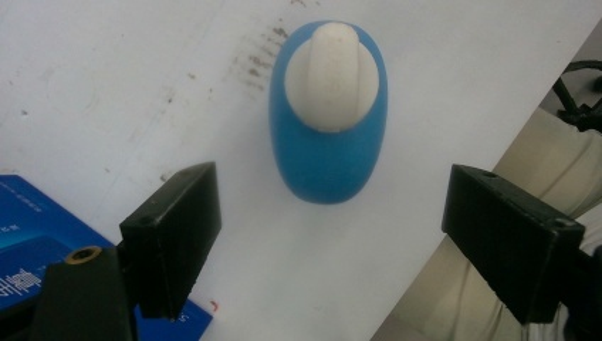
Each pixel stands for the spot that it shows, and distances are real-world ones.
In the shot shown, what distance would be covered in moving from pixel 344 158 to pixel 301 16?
215 mm

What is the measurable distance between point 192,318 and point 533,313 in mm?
284

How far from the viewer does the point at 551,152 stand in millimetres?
398

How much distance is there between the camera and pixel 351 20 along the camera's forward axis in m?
0.288

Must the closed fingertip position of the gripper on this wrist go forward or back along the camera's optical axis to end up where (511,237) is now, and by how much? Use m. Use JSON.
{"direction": "back", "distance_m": 0.037}

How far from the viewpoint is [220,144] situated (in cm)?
29.7

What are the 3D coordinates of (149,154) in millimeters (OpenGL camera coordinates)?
(-148, 16, -301)

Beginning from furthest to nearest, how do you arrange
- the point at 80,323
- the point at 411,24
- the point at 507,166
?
the point at 507,166 > the point at 411,24 > the point at 80,323

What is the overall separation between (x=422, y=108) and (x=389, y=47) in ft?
0.213

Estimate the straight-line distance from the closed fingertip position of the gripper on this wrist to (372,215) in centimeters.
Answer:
19.4

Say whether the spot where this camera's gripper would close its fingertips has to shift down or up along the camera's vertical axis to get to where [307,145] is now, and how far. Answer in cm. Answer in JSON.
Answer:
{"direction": "up", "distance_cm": 1.7}

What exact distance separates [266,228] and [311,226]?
4.4 cm

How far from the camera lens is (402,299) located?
0.419 metres

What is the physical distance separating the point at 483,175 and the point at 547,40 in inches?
11.17

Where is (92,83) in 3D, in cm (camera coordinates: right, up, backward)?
(-20.5, 8.6, -30.0)

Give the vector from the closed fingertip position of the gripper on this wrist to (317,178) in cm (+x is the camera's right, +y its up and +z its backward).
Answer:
(-0.3, 0.4, -1.9)

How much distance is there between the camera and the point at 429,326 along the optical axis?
424 millimetres

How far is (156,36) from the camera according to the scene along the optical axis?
295mm

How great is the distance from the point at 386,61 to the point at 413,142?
8.0 cm

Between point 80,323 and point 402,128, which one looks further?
point 402,128

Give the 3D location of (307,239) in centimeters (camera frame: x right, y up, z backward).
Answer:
(0.6, -6.6, -29.8)

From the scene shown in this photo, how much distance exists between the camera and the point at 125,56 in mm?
297

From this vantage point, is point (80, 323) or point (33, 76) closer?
point (80, 323)

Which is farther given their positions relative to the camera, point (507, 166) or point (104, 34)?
point (507, 166)

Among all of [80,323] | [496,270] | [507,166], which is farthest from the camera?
[507,166]

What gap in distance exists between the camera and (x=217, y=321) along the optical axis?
1.000 ft

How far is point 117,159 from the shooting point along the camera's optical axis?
30.2cm
